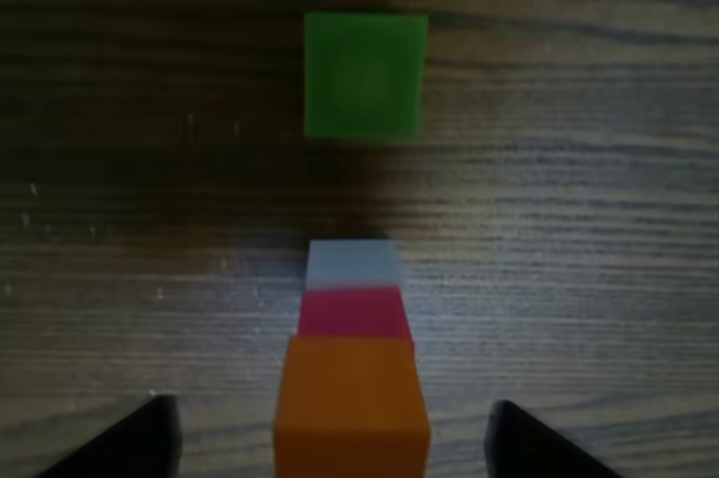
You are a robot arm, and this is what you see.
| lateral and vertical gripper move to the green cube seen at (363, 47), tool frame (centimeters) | right 0.5 / up 7.1 |
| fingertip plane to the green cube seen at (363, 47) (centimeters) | 3.6 |
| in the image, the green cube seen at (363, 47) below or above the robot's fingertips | above |
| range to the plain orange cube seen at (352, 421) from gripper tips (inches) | 1.0 |
